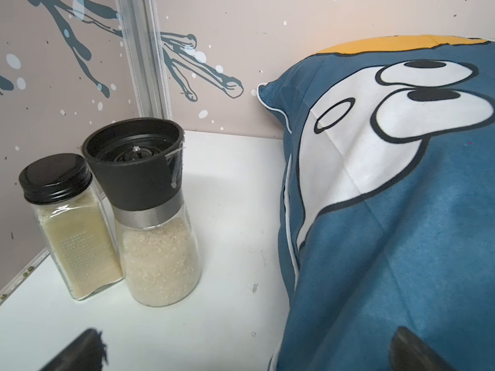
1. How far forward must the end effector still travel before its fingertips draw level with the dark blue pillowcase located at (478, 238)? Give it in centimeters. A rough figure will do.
2
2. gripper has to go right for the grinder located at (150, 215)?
No
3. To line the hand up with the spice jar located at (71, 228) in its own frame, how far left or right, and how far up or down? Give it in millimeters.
121 to the left, 32 down
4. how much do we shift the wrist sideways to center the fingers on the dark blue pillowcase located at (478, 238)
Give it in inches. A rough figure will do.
3 to the right
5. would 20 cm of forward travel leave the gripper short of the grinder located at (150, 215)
No
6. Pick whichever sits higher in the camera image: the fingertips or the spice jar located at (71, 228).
The spice jar located at (71, 228)
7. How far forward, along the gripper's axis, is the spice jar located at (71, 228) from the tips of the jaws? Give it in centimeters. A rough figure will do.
10
